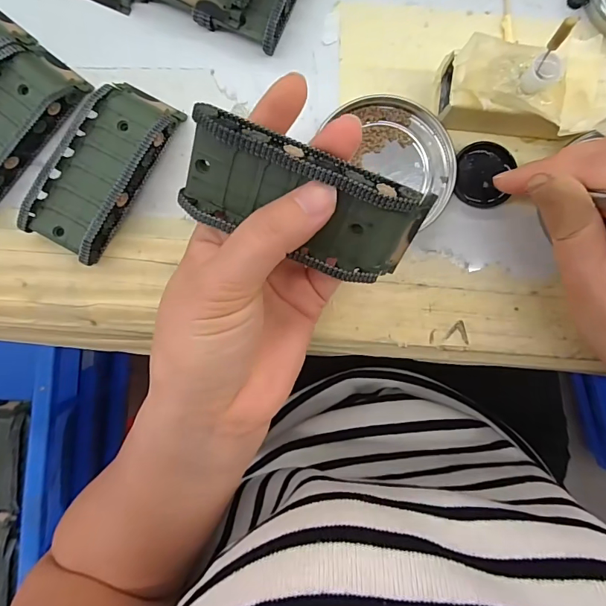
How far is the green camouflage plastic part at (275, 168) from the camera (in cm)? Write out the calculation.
Opposite edges: (189, 158), (408, 247)
Actual span: about 9.4 cm
Span in the image = sqrt((408 - 189)^2 + (247 - 158)^2) = 236 px
Focal length: about 420 px
Depth = focal length * actual span / span in the image = 420 * 9.4 / 236 = 16.7 cm
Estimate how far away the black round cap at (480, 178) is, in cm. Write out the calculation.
Opposite edges: (484, 141), (484, 209)
Actual span: about 3.8 cm
Span in the image = 209 - 141 = 68 px
Depth = focal length * actual span / span in the image = 420 * 3.8 / 68 = 23.5 cm
